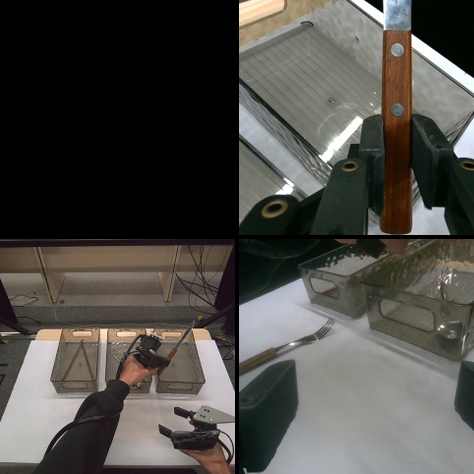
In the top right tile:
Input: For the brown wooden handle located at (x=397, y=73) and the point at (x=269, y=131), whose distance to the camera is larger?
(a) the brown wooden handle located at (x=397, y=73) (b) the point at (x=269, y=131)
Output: b
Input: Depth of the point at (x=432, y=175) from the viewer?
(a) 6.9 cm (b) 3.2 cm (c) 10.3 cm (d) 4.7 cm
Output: a
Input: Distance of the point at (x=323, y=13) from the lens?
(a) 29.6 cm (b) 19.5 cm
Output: a
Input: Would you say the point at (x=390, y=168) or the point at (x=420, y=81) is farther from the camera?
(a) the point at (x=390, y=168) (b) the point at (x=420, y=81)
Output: b
